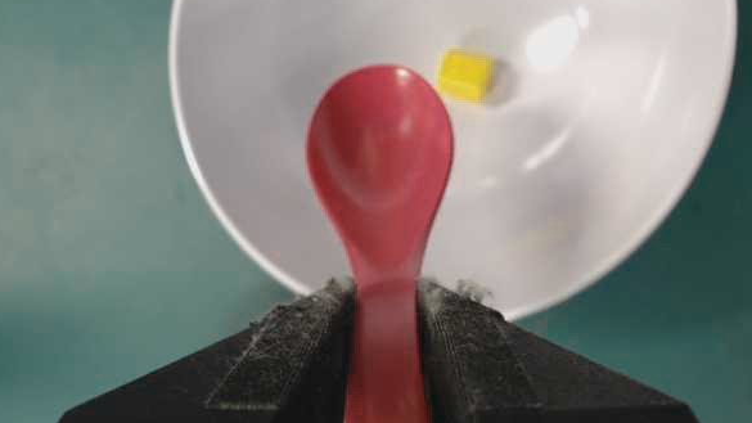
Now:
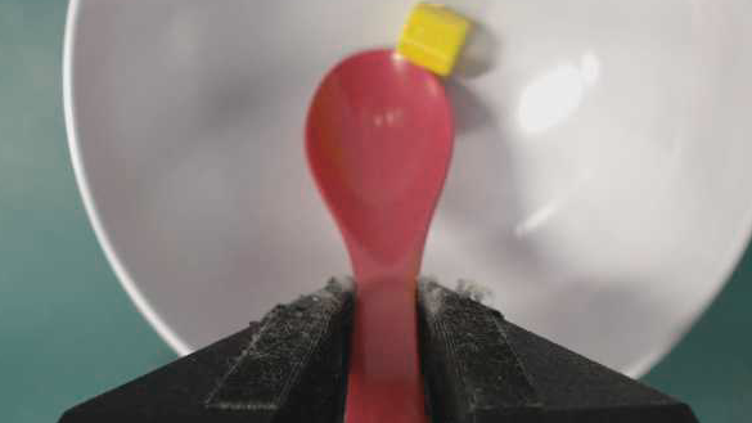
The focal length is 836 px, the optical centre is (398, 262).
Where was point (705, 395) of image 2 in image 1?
[734, 298]
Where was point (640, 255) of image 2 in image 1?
[663, 146]
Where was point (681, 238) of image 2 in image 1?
[695, 124]
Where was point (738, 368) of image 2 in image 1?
out of view
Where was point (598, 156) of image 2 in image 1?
[631, 78]
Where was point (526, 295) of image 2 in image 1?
[567, 196]
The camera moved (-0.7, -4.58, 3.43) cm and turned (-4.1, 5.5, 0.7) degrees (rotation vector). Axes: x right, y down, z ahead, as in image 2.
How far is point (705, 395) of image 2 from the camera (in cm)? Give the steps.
Match in image 1: (734, 298)
Lens distortion: small
With the camera's turn undone = (734, 298) rotated by (4.1, -5.5, -0.7) degrees = (644, 234)
Parallax in y = 234 - 395 = -161 px
Pixels from centre = 234 - 262 = -28 px
Depth = (focal length * move down - pixels from centre * move ahead) / parallax = (836 * (-4.58) - (-28) * 3.43) / (-161) = (-3828.88 - (-96.04)) / (-161) = -3732.84 / (-161) = 23.2 cm
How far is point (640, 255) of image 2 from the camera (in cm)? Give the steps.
Match in image 1: (663, 146)
Lens distortion: small
With the camera's turn undone = (663, 146) rotated by (4.1, -5.5, -0.7) degrees = (578, 85)
Parallax in y = 85 - 255 = -170 px
Pixels from centre = 85 - 262 = -177 px
Depth = (focal length * move down - pixels from centre * move ahead) / parallax = (836 * (-4.58) - (-177) * 3.43) / (-170) = (-3828.88 - (-607.11)) / (-170) = -3221.77 / (-170) = 19.0 cm
